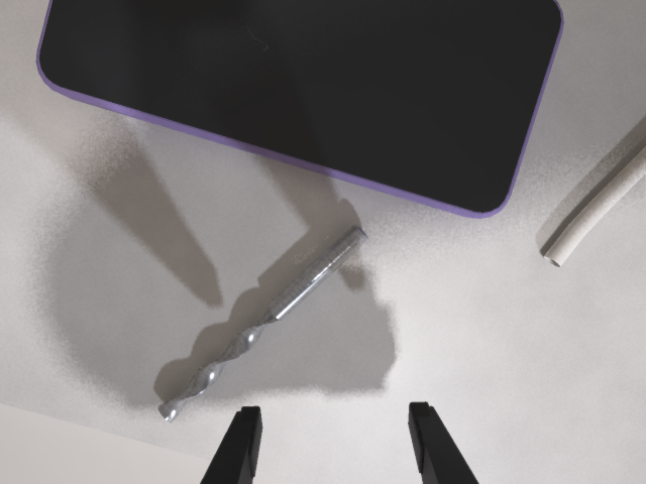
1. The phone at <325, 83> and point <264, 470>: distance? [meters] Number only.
0.134
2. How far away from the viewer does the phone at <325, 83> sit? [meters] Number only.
0.137
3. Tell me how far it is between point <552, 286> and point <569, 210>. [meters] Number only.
0.027
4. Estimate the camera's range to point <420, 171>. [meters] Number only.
0.141
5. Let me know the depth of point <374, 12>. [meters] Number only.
0.137
